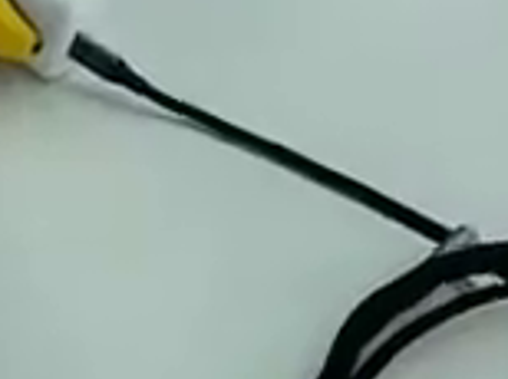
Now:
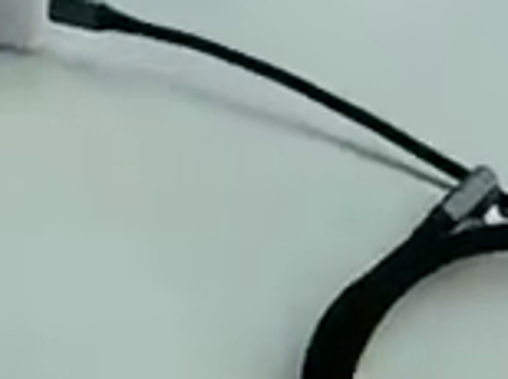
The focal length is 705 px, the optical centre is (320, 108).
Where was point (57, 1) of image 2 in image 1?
moved
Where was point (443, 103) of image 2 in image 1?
[492, 123]
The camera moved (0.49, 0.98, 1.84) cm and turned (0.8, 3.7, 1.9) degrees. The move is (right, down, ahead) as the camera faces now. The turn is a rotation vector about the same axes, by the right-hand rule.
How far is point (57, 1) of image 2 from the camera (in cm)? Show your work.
Match in image 1: it moved, so can't triangulate
Estimated depth ≈ 23.0 cm
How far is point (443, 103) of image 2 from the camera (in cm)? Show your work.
Match in image 1: (492, 123)
Lens distortion: small
Corrected for the turn = (492, 123) rotated by (-0.8, -3.7, -1.9) degrees = (445, 128)
Parallax in y = 128 - 103 = 25 px
Pixels from centre = 128 - 108 = 20 px
Depth = (focal length * move down - pixels from centre * move ahead) / parallax = (705 * 0.98 - 20 * 1.84) / 25 = (690.9 - 36.8) / 25 = 654.1 / 25 = 26.2 cm
